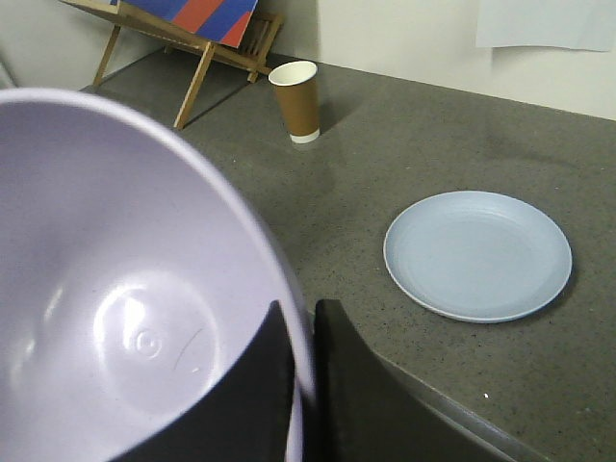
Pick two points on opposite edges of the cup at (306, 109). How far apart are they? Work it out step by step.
Actual size ≈ 14.5 cm
Opposite edges: (289, 62), (316, 137)
Size in the image = sqrt((316 - 289)^2 + (137 - 62)^2) = 80 px
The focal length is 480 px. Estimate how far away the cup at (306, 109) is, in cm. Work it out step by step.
Depth = focal length * actual size / size in the image = 480 * 14.5 / 80 = 87.0 cm
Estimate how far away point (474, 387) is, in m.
0.50
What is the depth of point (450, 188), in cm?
73.9
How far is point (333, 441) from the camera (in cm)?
7.0
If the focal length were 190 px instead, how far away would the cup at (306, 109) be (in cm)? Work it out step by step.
Depth = focal length * actual size / size in the image = 190 * 14.5 / 80 = 34.4 cm
